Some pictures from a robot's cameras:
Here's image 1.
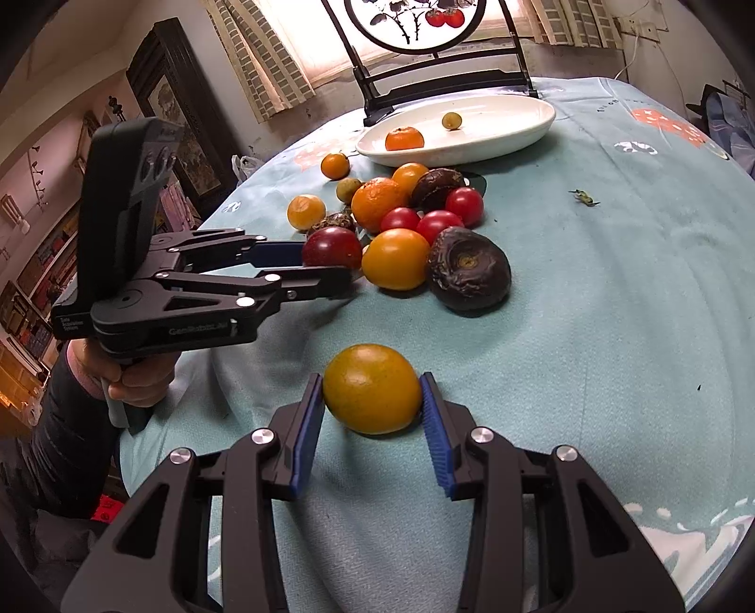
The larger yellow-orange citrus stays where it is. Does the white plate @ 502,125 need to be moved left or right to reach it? left
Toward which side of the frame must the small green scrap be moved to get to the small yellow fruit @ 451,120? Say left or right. left
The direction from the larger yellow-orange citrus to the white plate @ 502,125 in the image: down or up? up
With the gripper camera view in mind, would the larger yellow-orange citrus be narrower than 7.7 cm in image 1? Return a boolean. true
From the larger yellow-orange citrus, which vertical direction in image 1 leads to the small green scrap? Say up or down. up
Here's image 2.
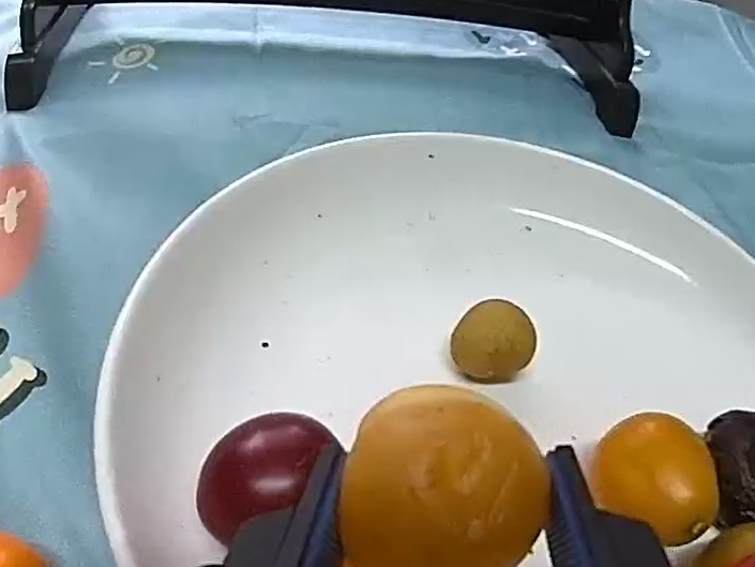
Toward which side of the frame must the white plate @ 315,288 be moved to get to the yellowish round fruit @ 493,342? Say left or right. right
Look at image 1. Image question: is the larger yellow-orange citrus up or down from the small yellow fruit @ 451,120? down
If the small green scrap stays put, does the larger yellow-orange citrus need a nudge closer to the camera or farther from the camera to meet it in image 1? farther
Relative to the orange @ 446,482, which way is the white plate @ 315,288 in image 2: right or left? left
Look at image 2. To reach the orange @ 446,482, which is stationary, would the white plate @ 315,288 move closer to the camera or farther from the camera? closer
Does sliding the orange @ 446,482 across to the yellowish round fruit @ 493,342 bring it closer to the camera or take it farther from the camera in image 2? farther
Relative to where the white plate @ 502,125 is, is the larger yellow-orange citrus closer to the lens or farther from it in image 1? closer
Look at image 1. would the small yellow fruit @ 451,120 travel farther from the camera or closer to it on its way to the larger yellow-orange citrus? closer
